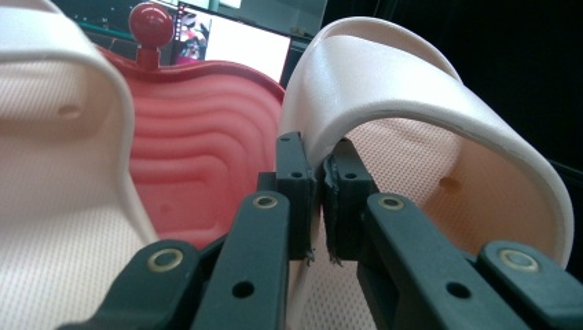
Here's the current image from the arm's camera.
Q1. Depth of the red rack at <200, 145> from the viewer?
A1. 23.0 centimeters

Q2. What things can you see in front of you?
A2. I can see a pair of pale slippers, a red ridged piece with a round knob, a lit screen in the background and my dark gripper fingers.

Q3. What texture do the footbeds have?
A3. They are covered in a fine pattern of small dots.

Q4. Estimate the distance from the camera to pixel <491, 52>.
A4. 100.8 centimeters

Q5. Of pixel <180, 219> and pixel <92, 124>, which sits deeper in the scene?
A5. pixel <180, 219>

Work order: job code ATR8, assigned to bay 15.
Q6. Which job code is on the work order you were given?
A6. The job code is ATR8.

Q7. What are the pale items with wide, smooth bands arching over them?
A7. They are slippers.

